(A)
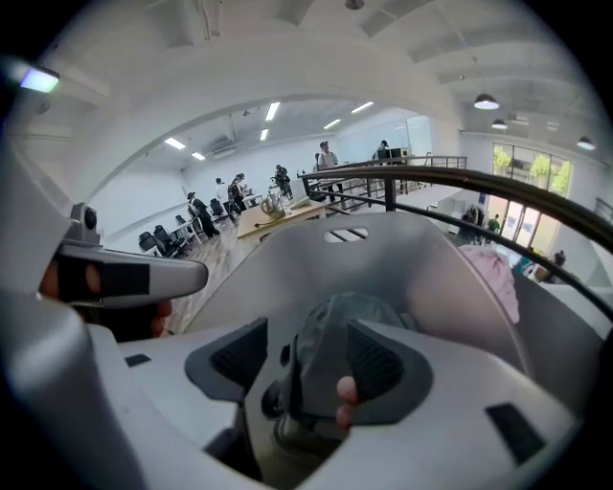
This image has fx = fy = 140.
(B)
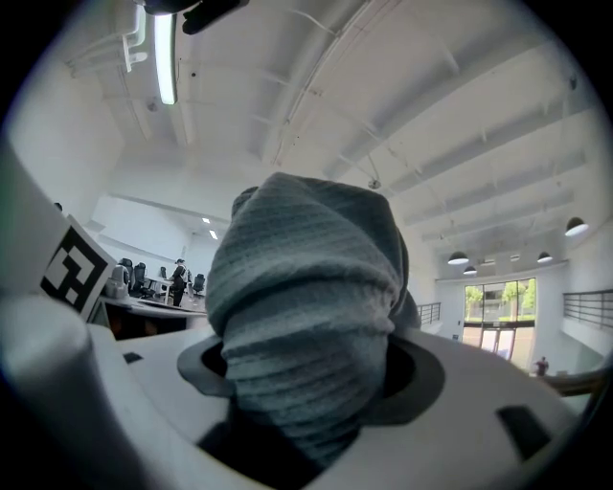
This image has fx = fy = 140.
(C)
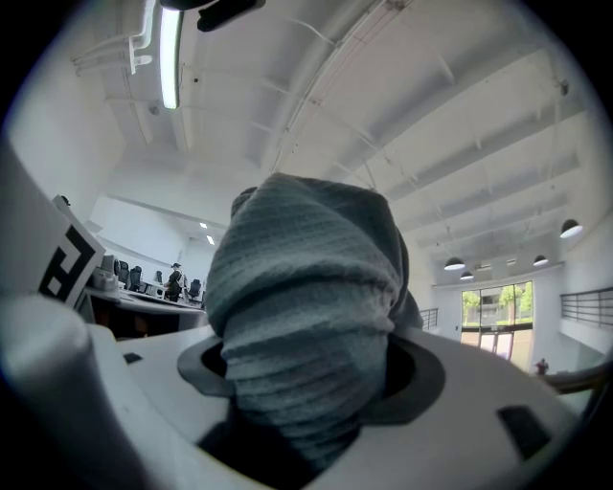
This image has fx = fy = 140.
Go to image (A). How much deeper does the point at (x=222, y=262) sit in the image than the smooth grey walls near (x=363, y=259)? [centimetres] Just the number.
224.2

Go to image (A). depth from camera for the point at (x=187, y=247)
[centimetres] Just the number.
392.7

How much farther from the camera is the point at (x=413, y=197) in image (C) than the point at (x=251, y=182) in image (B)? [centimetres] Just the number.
77.2

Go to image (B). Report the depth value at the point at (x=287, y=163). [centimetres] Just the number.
250.7

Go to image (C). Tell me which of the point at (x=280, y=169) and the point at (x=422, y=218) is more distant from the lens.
point at (x=422, y=218)

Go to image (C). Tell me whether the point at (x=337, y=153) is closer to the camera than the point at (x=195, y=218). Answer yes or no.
No

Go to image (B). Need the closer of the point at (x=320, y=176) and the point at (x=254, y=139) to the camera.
point at (x=254, y=139)

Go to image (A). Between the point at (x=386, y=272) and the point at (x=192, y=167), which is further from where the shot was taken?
point at (x=192, y=167)

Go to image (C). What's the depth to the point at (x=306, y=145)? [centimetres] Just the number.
208.0

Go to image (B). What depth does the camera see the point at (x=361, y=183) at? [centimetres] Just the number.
294.8

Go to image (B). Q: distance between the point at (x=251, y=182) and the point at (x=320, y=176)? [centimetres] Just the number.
146.0

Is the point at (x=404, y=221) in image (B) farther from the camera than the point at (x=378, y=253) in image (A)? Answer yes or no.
Yes

